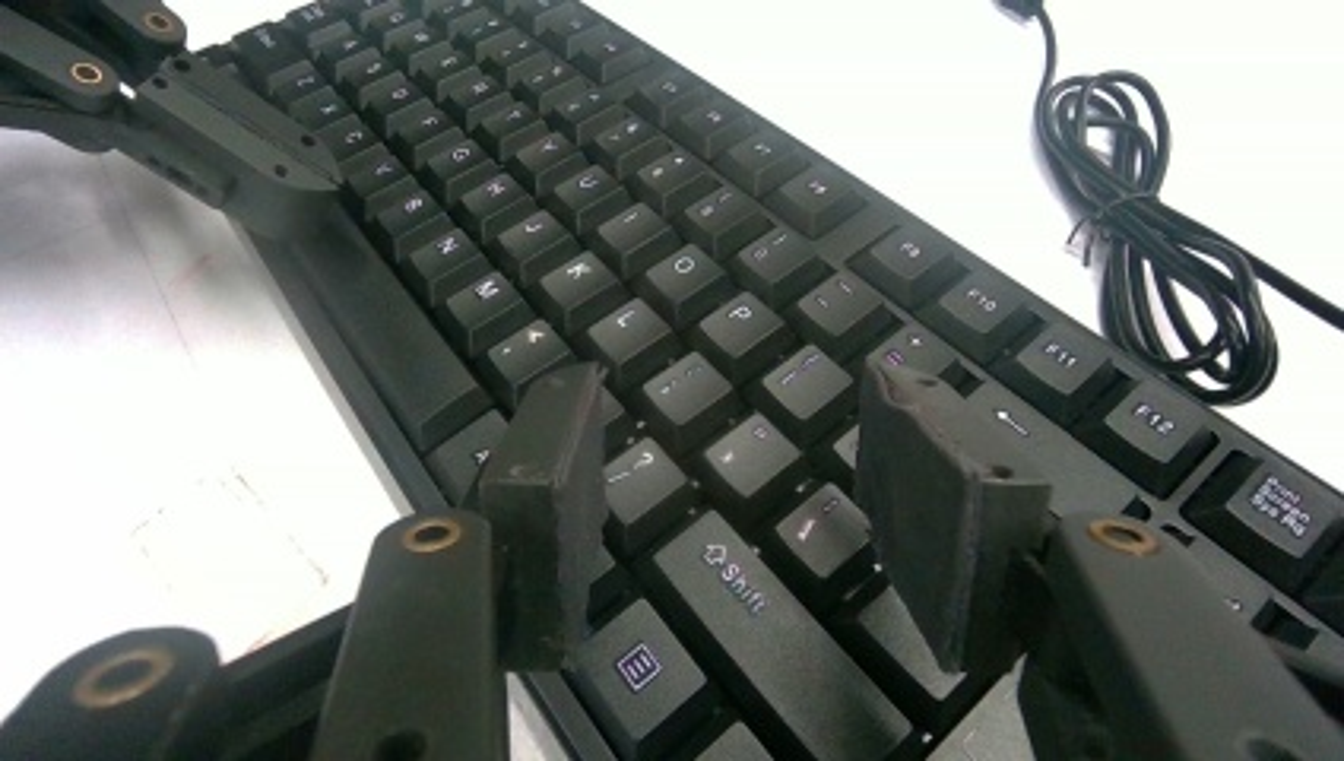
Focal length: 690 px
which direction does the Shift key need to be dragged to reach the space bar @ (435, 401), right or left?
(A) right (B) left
B
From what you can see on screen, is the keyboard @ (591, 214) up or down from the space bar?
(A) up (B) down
A
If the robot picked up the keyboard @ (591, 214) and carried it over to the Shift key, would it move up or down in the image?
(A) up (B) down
B
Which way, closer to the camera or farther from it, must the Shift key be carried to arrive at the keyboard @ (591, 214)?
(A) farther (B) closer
A
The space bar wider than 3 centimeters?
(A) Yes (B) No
B
